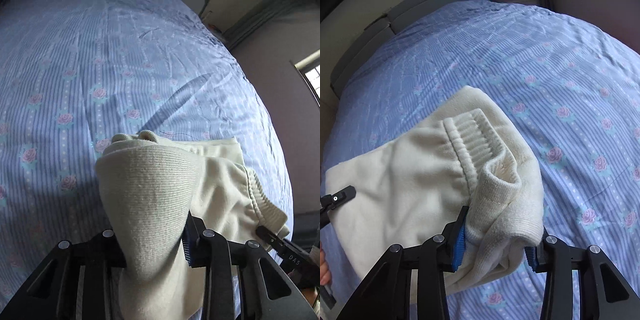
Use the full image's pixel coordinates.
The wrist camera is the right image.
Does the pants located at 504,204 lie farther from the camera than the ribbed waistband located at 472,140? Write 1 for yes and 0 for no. 0
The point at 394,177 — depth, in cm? 16.5
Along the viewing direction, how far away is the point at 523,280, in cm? 12.6
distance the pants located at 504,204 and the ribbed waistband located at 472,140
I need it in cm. 7.2
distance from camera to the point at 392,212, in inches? 5.9
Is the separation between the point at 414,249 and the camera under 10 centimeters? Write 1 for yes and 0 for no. 1
